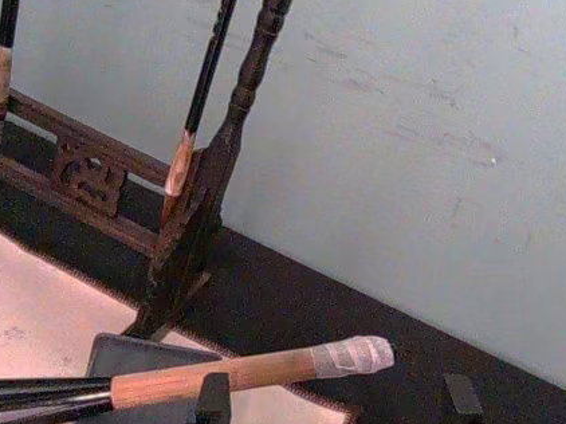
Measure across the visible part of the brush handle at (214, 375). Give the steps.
Actual size ≈ 11.3 cm
Edge pixels: (111, 390), (390, 351)
Apparent size = sqrt((390 - 111)^2 + (390 - 351)^2) = 282 px
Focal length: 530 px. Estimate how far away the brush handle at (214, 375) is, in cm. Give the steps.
Distance from the camera = focal length * actual size / apparent size = 530 * 11.3 / 282 = 21.2 cm
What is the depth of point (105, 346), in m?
0.25
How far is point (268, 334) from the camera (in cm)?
38.3
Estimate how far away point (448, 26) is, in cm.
38.9
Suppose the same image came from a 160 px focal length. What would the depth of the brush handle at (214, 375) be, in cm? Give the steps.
Distance from the camera = focal length * actual size / apparent size = 160 * 11.3 / 282 = 6.4 cm
